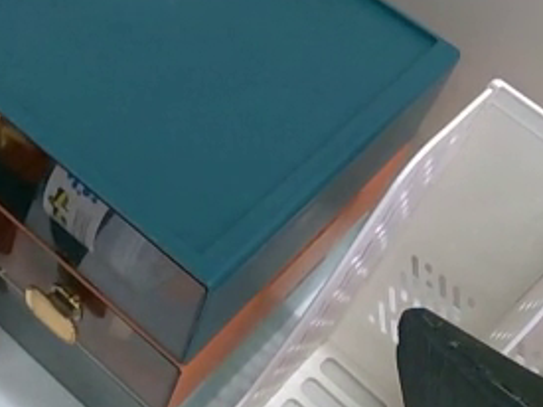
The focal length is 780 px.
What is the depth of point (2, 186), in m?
0.408
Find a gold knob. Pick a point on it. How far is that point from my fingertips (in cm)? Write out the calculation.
Where the fingertips would meet: pixel (184, 330), depth ≈ 14.9 cm
Gold knob: pixel (56, 307), depth ≈ 42.6 cm
Ahead = object depth - fingertip depth = 42.6 - 14.9 = 27.7 cm
Right of the fingertips ≈ -7.9 cm
Down from the fingertips ≈ 2.3 cm
Distance = √(ahead² + right² + down²) = √(27.7² + (-7.9)² + 2.3²) = 28.9 cm
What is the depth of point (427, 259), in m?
0.477
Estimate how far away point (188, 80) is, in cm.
39.5
